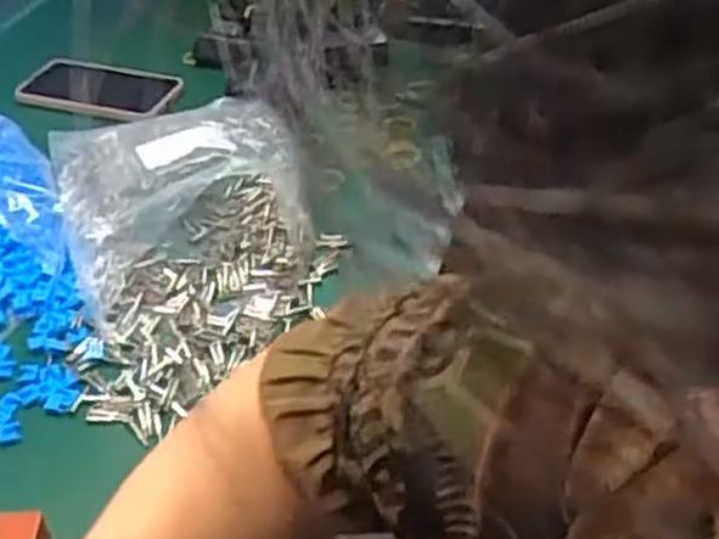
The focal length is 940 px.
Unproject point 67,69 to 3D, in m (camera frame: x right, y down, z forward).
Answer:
(-0.312, -0.213, 0.974)

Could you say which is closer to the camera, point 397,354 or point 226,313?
point 397,354

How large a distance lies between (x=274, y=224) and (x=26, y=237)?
0.203 metres

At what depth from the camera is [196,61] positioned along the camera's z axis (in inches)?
38.73

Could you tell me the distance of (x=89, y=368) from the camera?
65.0 centimetres

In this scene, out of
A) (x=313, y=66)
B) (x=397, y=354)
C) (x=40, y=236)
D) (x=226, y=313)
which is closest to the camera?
(x=397, y=354)

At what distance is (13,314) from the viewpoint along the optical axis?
2.270 feet

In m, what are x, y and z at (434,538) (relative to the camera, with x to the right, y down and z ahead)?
(0.029, 0.105, 0.378)

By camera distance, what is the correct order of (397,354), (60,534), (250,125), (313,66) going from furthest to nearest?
(313,66) → (250,125) → (60,534) → (397,354)

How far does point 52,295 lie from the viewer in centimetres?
70.3

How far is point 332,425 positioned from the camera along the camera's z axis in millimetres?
407

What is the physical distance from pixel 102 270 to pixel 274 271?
0.131 m

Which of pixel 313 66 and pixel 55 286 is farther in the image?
pixel 313 66

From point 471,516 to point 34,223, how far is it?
0.520 metres

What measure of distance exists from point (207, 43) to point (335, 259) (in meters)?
0.350

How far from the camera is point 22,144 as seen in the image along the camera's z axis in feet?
2.779

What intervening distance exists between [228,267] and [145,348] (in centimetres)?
9.6

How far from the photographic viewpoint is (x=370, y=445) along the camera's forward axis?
390 mm

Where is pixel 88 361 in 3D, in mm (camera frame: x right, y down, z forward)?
(-191, 65, 655)

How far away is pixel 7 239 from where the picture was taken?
2.462ft

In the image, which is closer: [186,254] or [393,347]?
[393,347]

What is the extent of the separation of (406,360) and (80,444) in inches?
12.35

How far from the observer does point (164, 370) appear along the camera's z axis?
64.3 centimetres
